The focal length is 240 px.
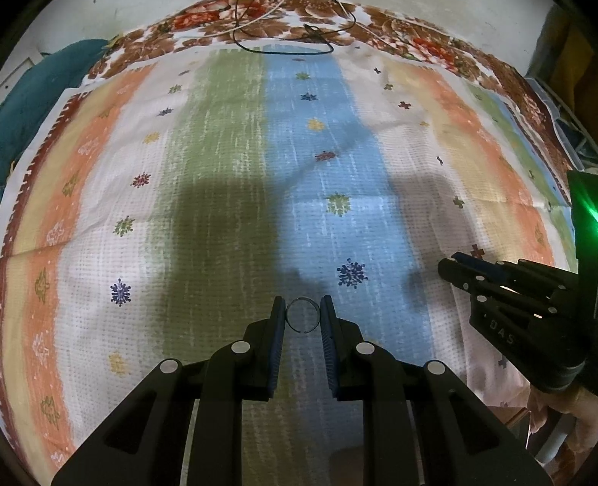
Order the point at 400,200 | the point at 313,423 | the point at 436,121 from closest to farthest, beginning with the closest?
the point at 313,423 < the point at 400,200 < the point at 436,121

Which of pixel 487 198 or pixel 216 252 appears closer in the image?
pixel 216 252

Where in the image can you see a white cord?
[257, 19]

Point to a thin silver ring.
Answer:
(303, 315)

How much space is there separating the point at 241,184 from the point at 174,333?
0.437ft

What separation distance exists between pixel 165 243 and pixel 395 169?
21.9 centimetres

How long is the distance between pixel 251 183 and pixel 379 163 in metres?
0.12

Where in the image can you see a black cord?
(286,53)

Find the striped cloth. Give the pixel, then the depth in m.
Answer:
[229, 155], 0.209 m

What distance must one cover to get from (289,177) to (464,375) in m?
0.23

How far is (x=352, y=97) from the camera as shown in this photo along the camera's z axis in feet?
0.88

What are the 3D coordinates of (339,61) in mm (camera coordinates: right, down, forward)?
(69, -321, 319)

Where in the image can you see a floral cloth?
[394,29]

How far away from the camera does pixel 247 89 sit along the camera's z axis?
0.851ft

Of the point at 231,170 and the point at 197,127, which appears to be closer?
the point at 231,170

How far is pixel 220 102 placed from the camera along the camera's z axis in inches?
9.59

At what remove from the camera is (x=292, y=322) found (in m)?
0.15

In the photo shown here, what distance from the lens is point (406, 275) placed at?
173 millimetres

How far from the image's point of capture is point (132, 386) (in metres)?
0.12

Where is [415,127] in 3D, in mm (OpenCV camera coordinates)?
(145, -145, 243)

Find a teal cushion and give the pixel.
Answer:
[34, 94]

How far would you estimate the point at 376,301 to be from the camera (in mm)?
164

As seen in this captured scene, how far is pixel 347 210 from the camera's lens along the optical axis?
190 millimetres
